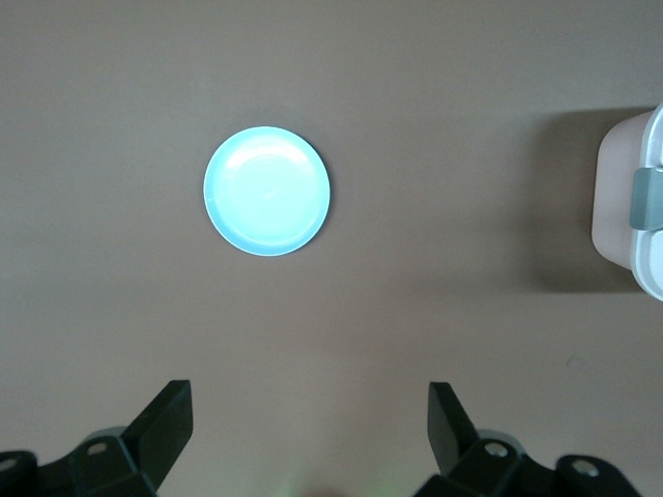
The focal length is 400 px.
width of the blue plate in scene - 186 mm
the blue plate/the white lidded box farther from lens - the blue plate
